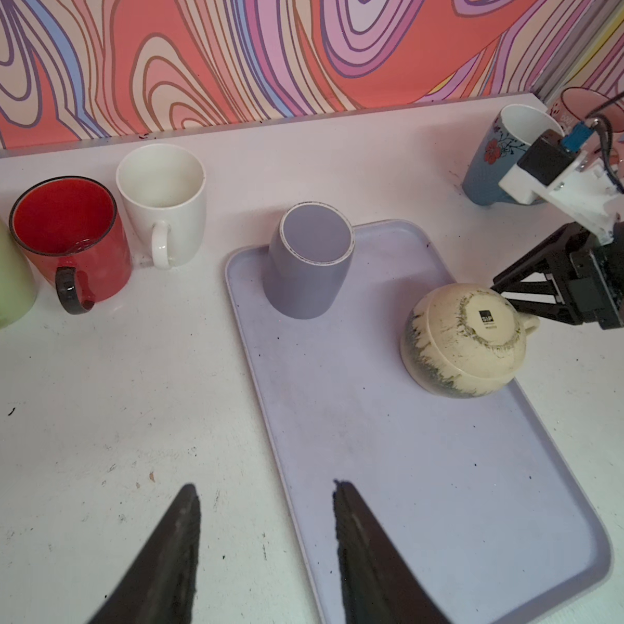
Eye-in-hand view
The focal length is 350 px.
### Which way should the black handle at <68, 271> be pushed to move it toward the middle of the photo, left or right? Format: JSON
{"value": "right"}

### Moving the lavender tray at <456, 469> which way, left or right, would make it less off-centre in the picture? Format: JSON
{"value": "left"}

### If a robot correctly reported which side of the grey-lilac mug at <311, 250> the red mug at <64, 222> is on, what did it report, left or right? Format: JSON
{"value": "left"}

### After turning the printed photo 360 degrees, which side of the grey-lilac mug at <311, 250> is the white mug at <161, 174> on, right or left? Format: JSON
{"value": "left"}

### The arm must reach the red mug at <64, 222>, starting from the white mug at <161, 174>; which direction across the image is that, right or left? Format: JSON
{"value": "left"}

